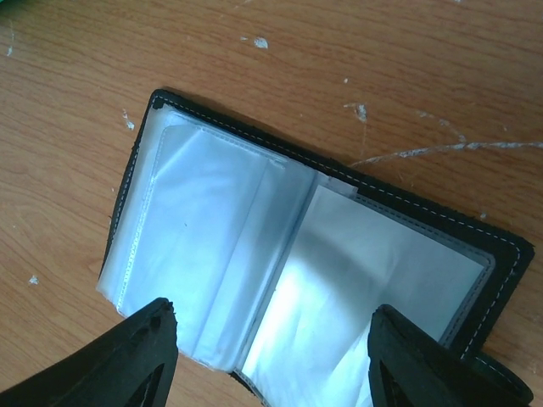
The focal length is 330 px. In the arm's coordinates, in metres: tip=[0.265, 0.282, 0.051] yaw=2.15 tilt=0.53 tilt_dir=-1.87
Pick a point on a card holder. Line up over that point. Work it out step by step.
Card holder: pixel (276, 248)
Where the gripper would land: (304, 283)
Offset right in the picture: about -0.013 m
Offset up in the picture: about 0.012 m
Picture right, in the arm's axes = (cos(yaw), sin(yaw)) = (cos(2.15), sin(2.15)) = (-0.547, 0.837)
Picture up, in the arm's axes = (-sin(yaw), cos(yaw)) = (-0.837, -0.547)
Move = offset right * picture right + offset up * picture up = -0.013 * (-0.547, 0.837) + 0.012 * (-0.837, -0.547) = (-0.003, -0.017) m
New position = tip + move = (0.265, 0.282) + (-0.003, -0.017) = (0.262, 0.265) m
Distance to move = sqrt((-0.003)^2 + (-0.017)^2) = 0.017 m
Lined up to begin with (within 0.02 m)? 0.017 < 0.02, so yes
